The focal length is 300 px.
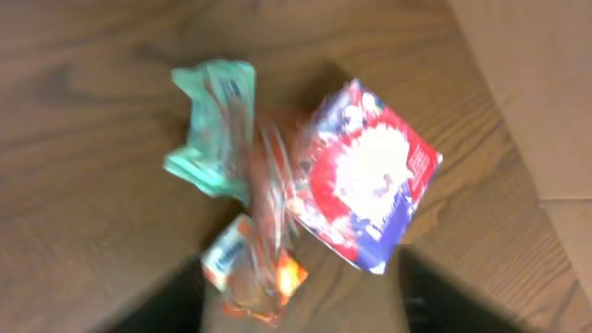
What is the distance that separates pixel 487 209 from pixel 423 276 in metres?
0.365

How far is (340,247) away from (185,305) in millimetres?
190

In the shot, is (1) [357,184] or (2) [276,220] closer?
(2) [276,220]

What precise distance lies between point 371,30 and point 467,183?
0.217 metres

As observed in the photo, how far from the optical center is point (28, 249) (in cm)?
21.1

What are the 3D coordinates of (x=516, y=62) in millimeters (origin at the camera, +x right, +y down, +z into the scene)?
(275, -126, 365)

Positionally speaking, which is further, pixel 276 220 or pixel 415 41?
pixel 415 41

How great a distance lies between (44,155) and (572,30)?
50.5 centimetres

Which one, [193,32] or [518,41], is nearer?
[193,32]

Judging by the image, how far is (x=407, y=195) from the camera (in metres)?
0.260

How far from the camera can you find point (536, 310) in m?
0.372

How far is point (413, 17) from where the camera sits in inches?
14.56

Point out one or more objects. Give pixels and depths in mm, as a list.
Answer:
- teal packet [215,129]: 226 mm

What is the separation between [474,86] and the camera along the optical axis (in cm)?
39.2

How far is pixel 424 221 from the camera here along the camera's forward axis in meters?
0.333

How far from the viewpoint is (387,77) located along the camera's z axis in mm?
344

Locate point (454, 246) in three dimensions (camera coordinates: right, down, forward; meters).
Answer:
(0.186, 0.094, 0.343)

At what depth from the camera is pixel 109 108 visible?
241 mm
